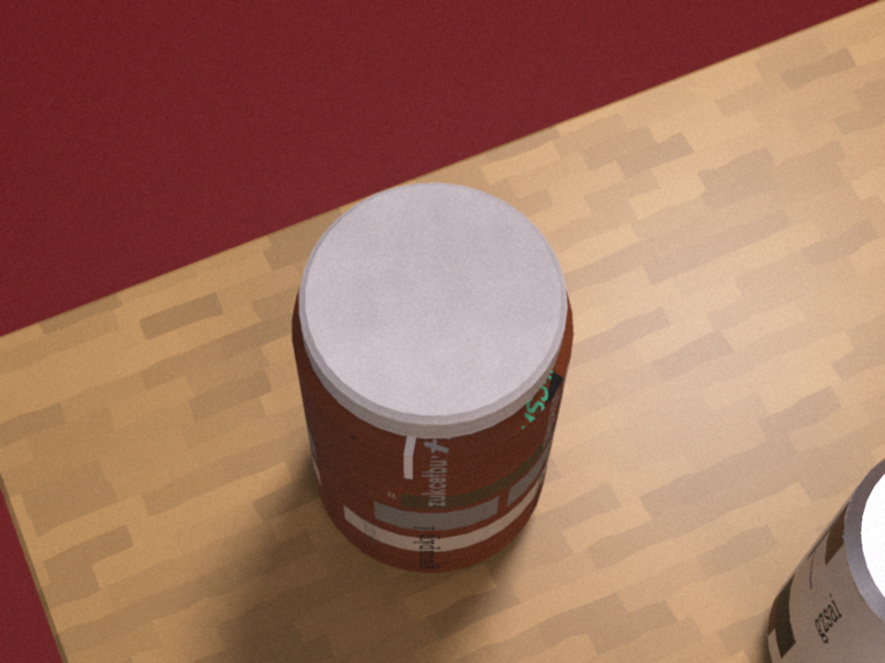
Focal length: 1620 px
How wide do my fingers need to spread to hold the jar?
Best guess: 8.2cm.
